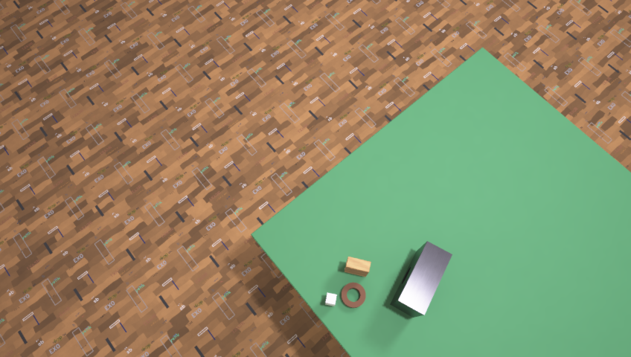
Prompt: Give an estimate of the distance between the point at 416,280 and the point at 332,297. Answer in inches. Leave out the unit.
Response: 7.6

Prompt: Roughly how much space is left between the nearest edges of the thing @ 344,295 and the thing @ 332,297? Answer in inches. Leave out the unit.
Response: 0.5

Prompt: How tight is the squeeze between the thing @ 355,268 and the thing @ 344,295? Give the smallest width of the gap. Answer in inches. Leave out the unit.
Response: 0.8

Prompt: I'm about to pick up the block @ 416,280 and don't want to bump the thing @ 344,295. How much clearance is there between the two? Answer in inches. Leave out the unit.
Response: 2.4

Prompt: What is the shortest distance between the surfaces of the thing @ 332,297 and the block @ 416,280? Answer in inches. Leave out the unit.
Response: 5.1

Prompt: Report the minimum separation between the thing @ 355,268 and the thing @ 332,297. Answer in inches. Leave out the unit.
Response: 2.5

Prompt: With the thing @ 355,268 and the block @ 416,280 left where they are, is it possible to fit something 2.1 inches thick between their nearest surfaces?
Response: Yes

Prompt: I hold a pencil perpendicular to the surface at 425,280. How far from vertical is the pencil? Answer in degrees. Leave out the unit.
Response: 0

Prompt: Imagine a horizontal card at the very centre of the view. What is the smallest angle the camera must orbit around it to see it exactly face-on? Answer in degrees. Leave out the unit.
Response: 20

